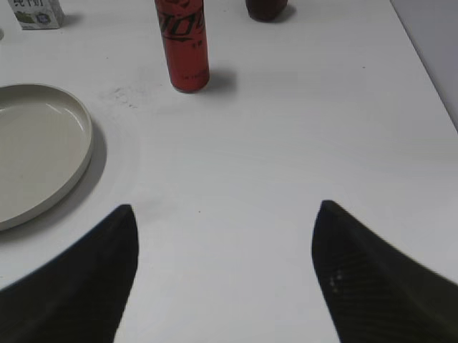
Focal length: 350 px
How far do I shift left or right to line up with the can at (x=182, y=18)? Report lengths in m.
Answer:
0.045 m to the left, more or less.
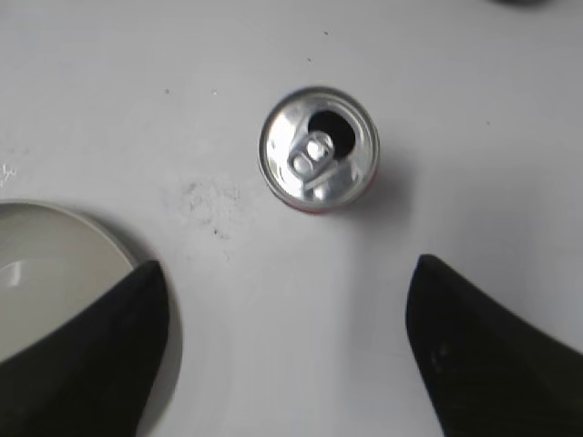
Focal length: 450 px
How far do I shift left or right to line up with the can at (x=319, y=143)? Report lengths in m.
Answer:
0.014 m to the right, more or less.
